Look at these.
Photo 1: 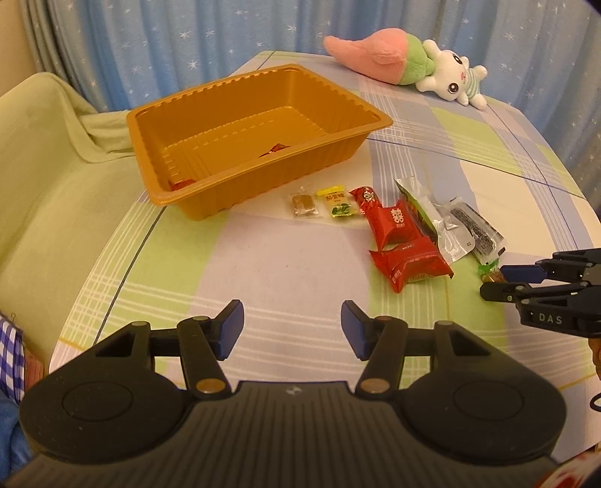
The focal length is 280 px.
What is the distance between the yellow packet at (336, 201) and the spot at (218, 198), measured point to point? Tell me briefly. Around 12 cm.
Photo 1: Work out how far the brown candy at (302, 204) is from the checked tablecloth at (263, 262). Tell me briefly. About 7 cm apart.
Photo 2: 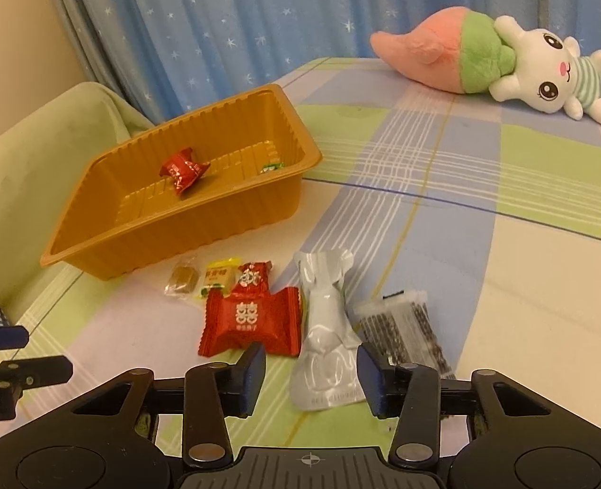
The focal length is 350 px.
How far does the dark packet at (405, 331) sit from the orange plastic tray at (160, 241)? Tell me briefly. Best guess: 22 cm.
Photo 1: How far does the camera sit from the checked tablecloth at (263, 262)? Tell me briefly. Looks like 25 cm.
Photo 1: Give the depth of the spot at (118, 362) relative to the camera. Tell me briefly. Estimated at 6 cm.
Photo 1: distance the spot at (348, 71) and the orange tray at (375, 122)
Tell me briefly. Just about 37 cm.
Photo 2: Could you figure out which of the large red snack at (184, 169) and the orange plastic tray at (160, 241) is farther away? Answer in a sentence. The large red snack is farther.
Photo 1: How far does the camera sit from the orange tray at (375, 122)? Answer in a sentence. The orange tray at (375, 122) sits about 29 cm away.
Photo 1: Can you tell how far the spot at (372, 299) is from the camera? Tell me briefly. Maybe 23 cm.
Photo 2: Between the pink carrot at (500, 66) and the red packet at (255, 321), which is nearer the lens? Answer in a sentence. It's the red packet.
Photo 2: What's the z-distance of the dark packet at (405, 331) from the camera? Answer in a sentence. That's 19 cm.
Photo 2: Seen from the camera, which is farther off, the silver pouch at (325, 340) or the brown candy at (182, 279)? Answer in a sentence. The brown candy is the more distant one.
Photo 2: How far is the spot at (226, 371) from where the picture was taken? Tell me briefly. 9 cm or so.
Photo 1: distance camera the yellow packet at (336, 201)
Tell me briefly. 28 cm or so.
